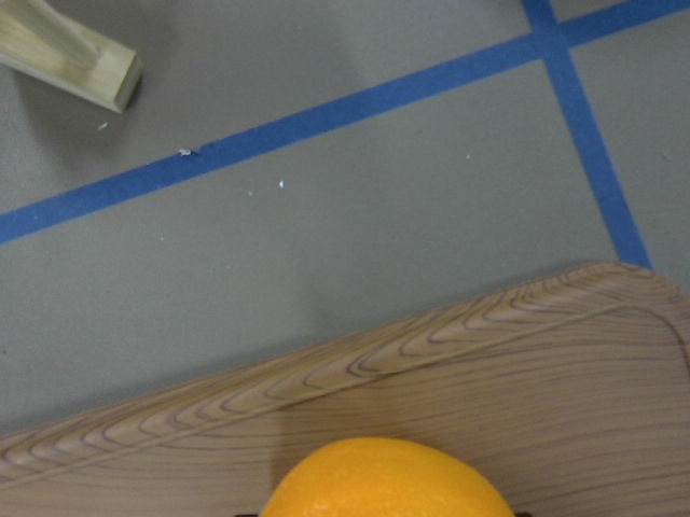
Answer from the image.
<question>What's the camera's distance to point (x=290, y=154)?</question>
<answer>0.175 m.</answer>
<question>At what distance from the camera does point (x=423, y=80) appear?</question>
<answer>0.177 m.</answer>
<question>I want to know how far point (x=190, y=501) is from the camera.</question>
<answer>0.155 m.</answer>
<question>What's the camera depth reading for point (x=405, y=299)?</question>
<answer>0.172 m.</answer>
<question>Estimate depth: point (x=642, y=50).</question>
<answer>0.177 m.</answer>
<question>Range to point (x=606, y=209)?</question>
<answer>0.174 m.</answer>
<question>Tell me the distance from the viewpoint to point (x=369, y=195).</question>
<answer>0.175 m.</answer>
